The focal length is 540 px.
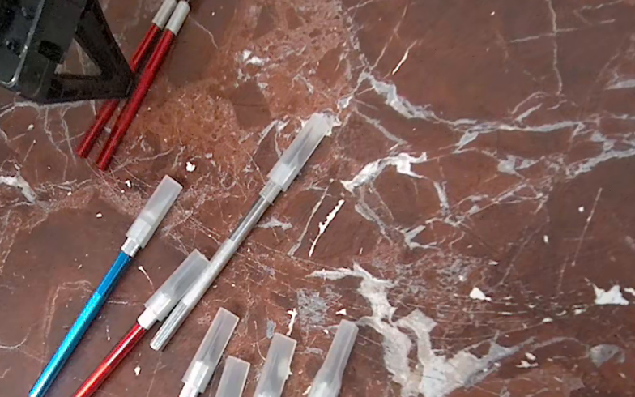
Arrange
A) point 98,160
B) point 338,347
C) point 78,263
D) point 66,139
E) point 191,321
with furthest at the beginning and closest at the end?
1. point 66,139
2. point 98,160
3. point 78,263
4. point 191,321
5. point 338,347

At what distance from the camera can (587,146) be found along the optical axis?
268 millimetres

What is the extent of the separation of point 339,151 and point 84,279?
6.46 inches

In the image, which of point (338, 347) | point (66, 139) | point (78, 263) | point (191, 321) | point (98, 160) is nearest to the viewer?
point (338, 347)

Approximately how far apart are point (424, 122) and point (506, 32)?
5.8cm

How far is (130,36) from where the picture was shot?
1.237 ft

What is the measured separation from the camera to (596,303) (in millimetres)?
239

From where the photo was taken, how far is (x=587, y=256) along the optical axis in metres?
0.248

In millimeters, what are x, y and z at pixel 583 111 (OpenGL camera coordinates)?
(119, 34, -276)

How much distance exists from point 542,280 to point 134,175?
229 millimetres

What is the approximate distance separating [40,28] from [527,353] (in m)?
0.255

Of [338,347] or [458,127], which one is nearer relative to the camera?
[338,347]

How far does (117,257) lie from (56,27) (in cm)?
11.8

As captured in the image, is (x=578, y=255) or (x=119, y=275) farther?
(x=119, y=275)

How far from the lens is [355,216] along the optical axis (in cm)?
28.2

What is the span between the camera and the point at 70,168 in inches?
13.65

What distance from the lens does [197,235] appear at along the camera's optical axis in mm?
301

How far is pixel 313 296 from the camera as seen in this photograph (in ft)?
0.885

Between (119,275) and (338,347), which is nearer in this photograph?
(338,347)

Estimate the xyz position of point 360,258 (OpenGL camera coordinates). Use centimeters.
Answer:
(2.0, -2.9, -27.2)

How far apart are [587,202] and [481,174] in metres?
0.046

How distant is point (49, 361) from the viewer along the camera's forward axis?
0.292 meters

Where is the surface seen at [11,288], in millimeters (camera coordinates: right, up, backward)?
(-195, -53, -321)
